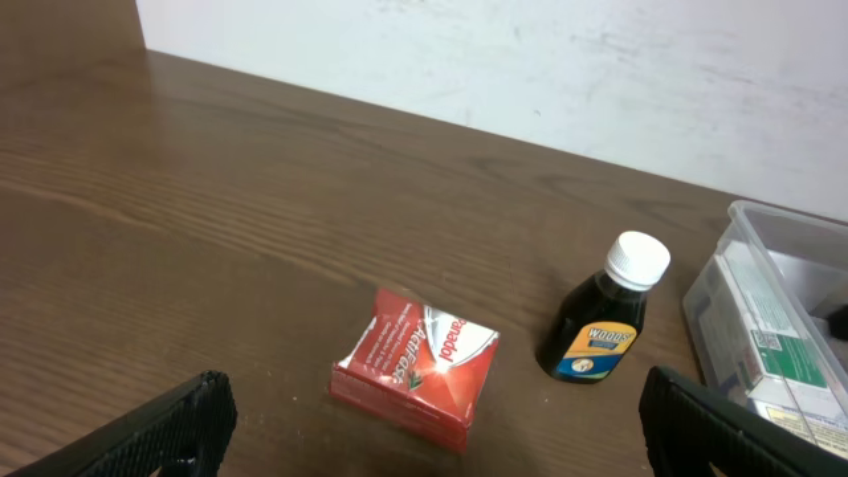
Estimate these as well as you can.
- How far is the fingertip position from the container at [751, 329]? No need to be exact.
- 0.29 metres
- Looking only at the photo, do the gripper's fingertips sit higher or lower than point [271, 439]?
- Higher
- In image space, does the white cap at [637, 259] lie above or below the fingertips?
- Above
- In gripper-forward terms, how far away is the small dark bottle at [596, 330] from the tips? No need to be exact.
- 0.14 metres
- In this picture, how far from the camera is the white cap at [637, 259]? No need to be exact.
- 0.23 metres
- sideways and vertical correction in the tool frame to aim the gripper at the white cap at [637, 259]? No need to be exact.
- Right: 0.12 metres and down: 0.04 metres
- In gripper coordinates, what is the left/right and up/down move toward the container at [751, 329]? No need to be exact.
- Right: 0.22 metres and down: 0.11 metres
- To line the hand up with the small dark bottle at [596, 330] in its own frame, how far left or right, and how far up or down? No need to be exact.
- Right: 0.10 metres and down: 0.09 metres
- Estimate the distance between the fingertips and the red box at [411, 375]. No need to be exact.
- 0.15 metres
